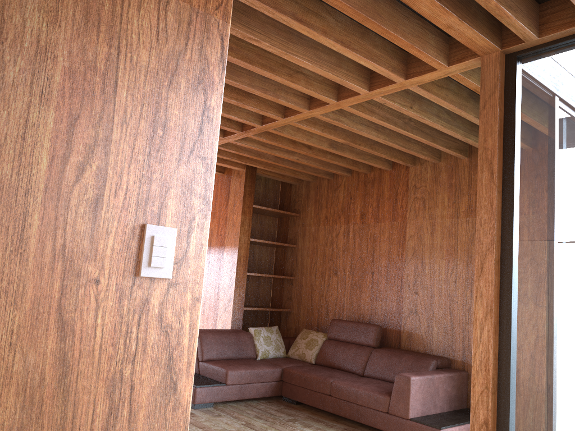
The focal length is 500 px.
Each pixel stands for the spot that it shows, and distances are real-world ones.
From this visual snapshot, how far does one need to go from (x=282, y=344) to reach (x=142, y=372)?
414 centimetres

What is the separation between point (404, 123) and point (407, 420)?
2186mm

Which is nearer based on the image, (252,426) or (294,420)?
(252,426)

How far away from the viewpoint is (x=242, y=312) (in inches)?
212

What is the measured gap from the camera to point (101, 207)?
44.3 inches

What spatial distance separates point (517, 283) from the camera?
2328mm

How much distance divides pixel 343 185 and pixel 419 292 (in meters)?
1.54

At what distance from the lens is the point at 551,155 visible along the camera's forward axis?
90.5 inches

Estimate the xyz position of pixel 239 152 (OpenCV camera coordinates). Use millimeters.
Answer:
(-546, -637, 4842)

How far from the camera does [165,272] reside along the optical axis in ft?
3.97

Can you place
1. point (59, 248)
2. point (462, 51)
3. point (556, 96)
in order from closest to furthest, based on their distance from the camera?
point (59, 248)
point (556, 96)
point (462, 51)

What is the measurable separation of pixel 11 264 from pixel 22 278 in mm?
35

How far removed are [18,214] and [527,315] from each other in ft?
6.90

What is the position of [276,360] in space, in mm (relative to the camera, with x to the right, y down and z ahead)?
(-189, 1404, 4934)

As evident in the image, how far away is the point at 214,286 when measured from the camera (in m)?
5.64

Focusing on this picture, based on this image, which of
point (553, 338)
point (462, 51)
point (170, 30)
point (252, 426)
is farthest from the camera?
point (252, 426)

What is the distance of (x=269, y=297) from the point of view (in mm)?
6169

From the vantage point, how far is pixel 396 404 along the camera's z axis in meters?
3.65

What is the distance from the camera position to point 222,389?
166 inches

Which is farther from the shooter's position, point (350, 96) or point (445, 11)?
point (350, 96)

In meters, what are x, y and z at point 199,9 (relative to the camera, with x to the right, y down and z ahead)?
(-0.26, -0.55, 1.32)

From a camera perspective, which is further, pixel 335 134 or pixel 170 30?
pixel 335 134

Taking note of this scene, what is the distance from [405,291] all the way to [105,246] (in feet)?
12.8
